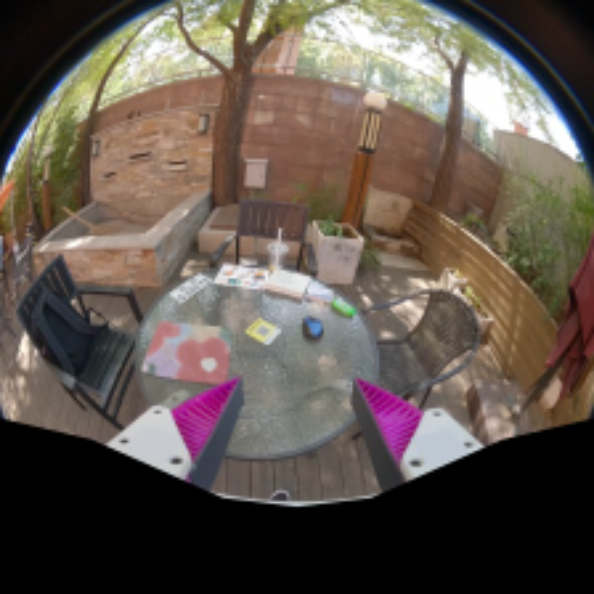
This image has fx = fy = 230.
Q: If you measured from the camera, would the point at x=481, y=250 or the point at x=258, y=346 be closer? Use a full sentence.
A: Between the point at x=481, y=250 and the point at x=258, y=346, the one more in the foreground is the point at x=258, y=346.
Q: If you measured from the camera, would the point at x=491, y=253 or the point at x=322, y=155 be closer? Use a full sentence.
A: Between the point at x=491, y=253 and the point at x=322, y=155, the one more in the foreground is the point at x=491, y=253.
Q: If you measured from the camera, would the point at x=237, y=112 or the point at x=250, y=194 be closer? Use a full sentence.
A: Between the point at x=237, y=112 and the point at x=250, y=194, the one more in the foreground is the point at x=237, y=112.
